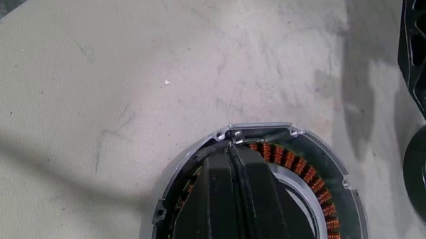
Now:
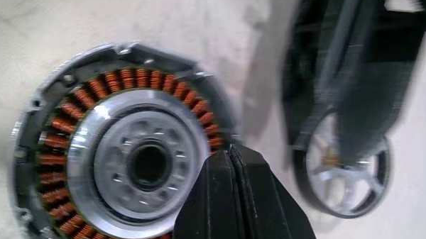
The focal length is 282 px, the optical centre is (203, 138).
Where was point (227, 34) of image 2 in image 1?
[302, 78]
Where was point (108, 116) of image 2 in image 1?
hidden
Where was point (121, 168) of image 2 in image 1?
out of view
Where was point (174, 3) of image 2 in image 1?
[246, 66]
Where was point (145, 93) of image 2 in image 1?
hidden
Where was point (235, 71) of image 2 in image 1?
[320, 113]
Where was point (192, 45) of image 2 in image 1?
[272, 100]
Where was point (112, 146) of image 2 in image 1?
hidden
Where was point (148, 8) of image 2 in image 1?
[225, 80]
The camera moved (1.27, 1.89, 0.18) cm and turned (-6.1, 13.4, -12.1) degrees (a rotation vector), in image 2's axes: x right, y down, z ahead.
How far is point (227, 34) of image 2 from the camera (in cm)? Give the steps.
In image 1: (302, 78)
Lens distortion: small
With the camera's turn undone = (302, 78) rotated by (6.1, -13.4, 12.1) degrees = (247, 65)
Shift in y = 65 − 34 = 31 px
Pixels from centre = 65 − 138 = -73 px
Depth = (focal length × move down − pixels from centre × move ahead) ÷ shift = (282 × 1.89 − (-73) × 0.18) ÷ 31 = (532.98 − (-13.14)) ÷ 31 = 546.12 ÷ 31 = 17.6 cm
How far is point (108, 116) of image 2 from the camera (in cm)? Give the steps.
In image 1: hidden, so can't triangulate
Estimated depth ≈ 9.9 cm
